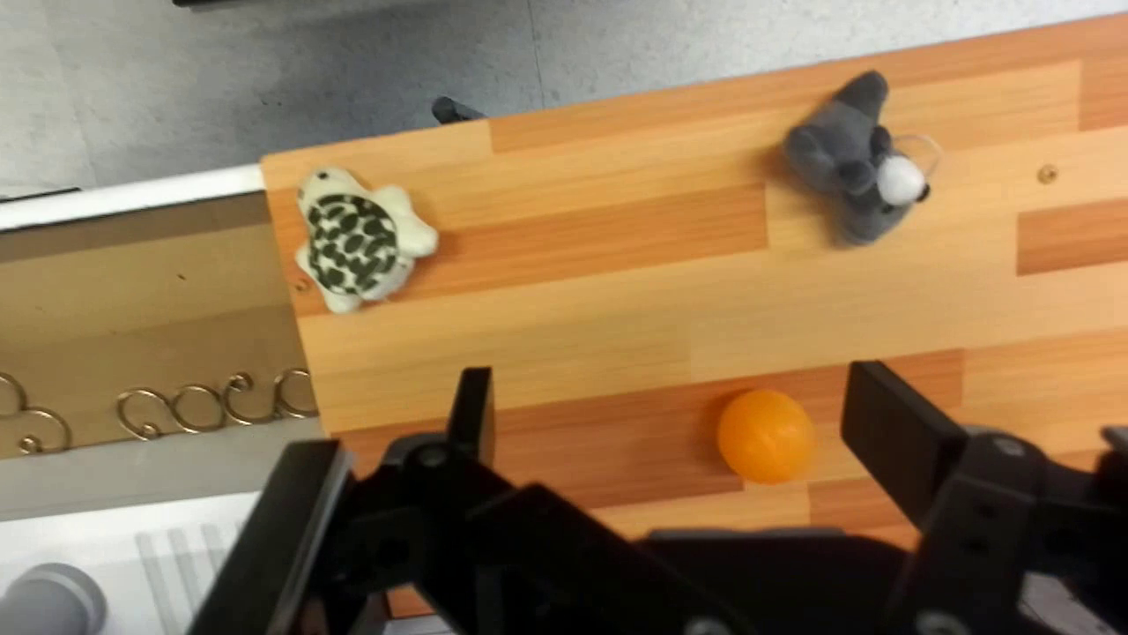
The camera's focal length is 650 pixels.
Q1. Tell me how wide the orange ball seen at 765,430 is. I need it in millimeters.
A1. 42

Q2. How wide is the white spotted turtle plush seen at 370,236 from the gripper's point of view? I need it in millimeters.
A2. 57

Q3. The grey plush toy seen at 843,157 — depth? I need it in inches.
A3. 9.7

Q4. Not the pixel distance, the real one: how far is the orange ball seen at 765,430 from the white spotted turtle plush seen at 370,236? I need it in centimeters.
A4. 19.1

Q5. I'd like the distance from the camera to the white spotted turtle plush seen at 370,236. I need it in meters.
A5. 0.271

